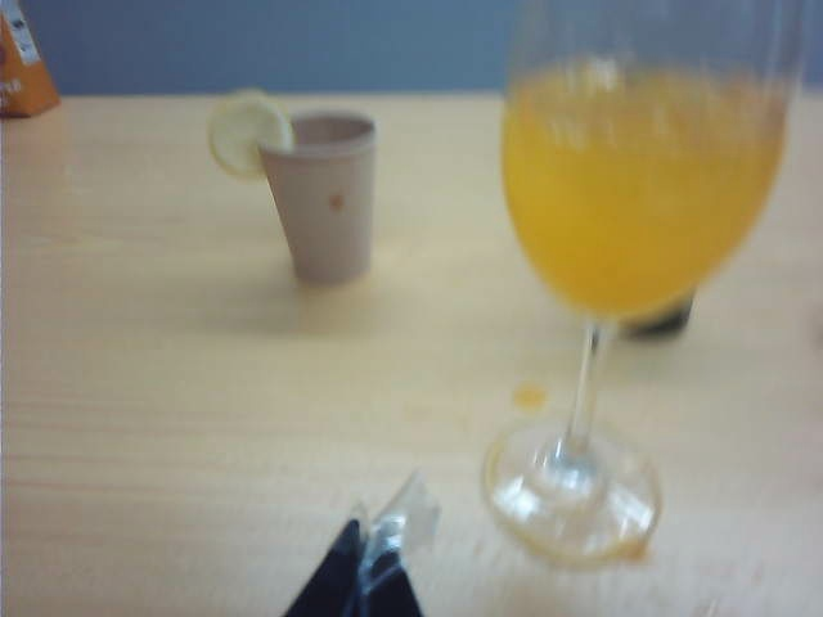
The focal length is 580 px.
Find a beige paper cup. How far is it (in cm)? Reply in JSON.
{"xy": [322, 180], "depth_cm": 33.9}
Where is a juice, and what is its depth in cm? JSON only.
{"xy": [638, 172], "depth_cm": 14.0}
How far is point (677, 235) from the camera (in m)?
0.147
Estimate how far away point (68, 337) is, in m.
0.348
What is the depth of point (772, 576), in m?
0.223
